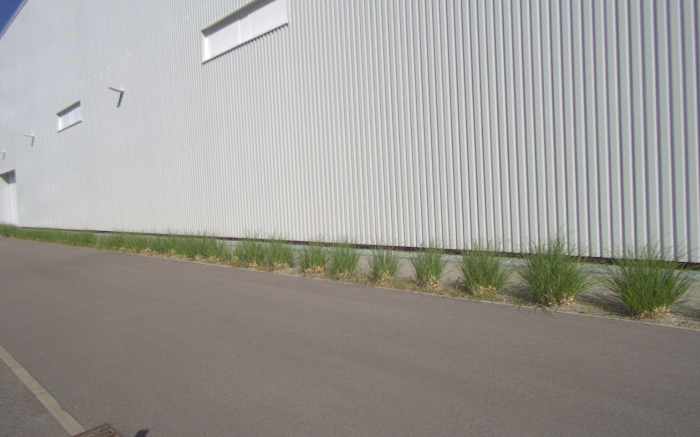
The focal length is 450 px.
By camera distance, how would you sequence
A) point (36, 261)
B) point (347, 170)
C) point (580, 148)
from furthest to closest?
point (36, 261) > point (347, 170) > point (580, 148)

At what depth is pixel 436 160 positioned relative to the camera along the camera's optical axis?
8.77 m

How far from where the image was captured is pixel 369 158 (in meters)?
9.84

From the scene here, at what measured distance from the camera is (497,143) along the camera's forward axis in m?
7.90

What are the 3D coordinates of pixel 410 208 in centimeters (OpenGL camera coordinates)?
(121, 21, -924)

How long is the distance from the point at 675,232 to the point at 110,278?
9.74 meters

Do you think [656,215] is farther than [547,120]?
No

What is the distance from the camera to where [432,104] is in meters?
8.70

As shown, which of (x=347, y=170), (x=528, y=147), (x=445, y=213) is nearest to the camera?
(x=528, y=147)

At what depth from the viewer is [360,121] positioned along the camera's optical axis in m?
9.91

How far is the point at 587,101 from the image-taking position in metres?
7.00

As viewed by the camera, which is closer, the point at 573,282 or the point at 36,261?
the point at 573,282

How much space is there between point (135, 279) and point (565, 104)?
8.29 meters

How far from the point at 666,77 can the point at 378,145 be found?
497cm

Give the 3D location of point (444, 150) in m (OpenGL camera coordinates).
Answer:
(1.76, 1.25, -8.62)

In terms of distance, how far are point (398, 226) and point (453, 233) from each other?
4.15 feet

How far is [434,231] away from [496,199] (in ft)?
4.47

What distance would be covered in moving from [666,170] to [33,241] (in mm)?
23293

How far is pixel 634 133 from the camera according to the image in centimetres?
665

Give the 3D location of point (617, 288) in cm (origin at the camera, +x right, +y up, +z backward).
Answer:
(271, -69, -481)

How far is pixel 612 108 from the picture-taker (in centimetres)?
673

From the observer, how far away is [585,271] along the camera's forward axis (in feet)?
16.3

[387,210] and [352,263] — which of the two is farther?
[387,210]
